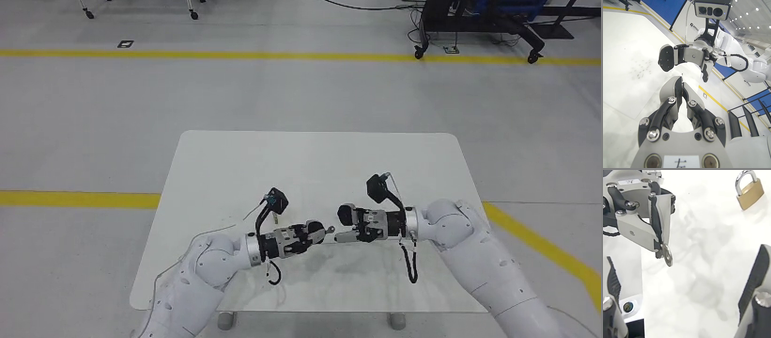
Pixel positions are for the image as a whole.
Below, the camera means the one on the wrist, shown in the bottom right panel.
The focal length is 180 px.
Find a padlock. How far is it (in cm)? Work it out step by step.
Pixel: (749, 191)
Opposite edges: (737, 193), (761, 183)
Span in the image = √((761 − 737)² + (193 − 183)²) = 26 px
Physical span ≈ 4.1 cm
Distance from the camera = focal length × physical span ÷ span in the image = 180 × 4.1 ÷ 26 = 28.4 cm
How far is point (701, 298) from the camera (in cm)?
26.9
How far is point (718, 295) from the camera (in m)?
0.26
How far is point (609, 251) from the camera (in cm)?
186.5
